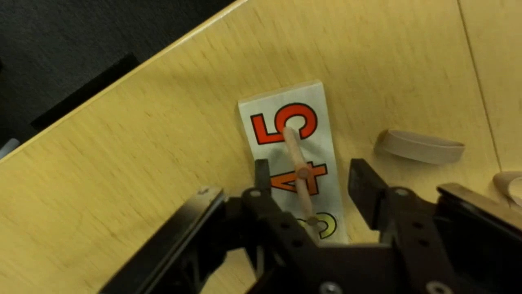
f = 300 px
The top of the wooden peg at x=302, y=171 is 2.6 centimetres above the tabletop.
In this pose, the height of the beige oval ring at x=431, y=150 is 1.7 centimetres.
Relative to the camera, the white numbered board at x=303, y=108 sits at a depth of 18.9 centimetres.
